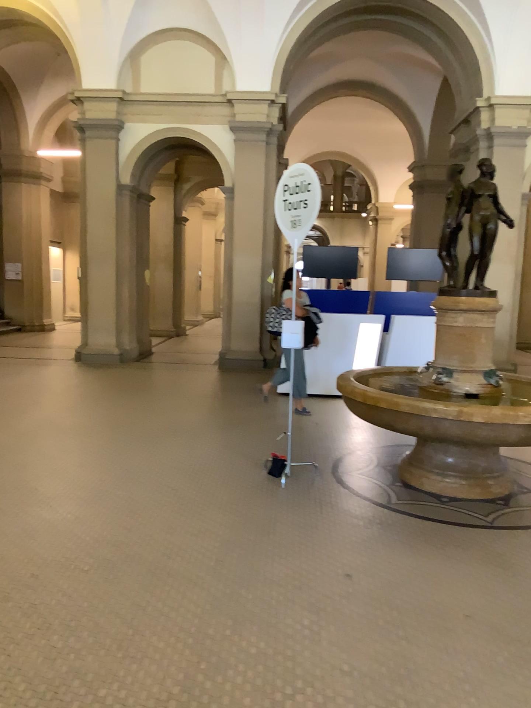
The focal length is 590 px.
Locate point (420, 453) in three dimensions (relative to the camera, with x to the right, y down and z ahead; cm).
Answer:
(124, 85, 468)

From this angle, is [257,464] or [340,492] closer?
[340,492]

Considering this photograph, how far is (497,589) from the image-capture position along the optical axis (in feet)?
10.1

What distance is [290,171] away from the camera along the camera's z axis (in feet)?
15.2

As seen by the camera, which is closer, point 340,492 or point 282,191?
point 340,492

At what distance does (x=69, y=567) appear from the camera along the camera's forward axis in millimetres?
3148

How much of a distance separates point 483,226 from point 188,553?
3251mm

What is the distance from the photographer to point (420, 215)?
16.3ft

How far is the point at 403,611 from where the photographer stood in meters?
2.84

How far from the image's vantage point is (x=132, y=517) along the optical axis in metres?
3.82

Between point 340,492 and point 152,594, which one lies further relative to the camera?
point 340,492

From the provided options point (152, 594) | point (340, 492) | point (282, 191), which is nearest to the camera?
point (152, 594)

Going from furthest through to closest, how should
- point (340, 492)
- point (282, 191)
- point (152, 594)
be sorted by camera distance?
point (282, 191) > point (340, 492) > point (152, 594)

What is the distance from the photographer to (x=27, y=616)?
2.69 meters

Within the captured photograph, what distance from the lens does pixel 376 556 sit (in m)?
3.41

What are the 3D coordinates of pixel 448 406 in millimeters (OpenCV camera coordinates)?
(1261, 414, 4039)

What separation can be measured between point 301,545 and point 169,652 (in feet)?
4.02

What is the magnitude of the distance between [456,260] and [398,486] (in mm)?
1827

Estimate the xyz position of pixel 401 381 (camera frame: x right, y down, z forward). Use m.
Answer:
(1.08, 0.28, 4.67)

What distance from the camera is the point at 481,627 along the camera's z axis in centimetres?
273

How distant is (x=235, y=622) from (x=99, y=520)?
140 centimetres

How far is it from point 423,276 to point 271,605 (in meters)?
2.97

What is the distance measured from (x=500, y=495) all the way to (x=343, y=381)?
4.61 feet
